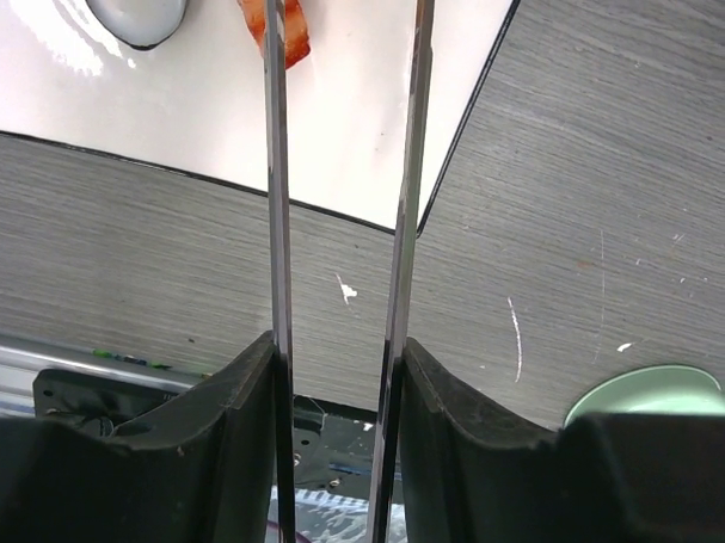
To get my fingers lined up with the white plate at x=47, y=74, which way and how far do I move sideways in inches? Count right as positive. -4.5
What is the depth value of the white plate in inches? 7.2
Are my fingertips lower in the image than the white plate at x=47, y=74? yes
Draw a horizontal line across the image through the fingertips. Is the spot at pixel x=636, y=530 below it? yes
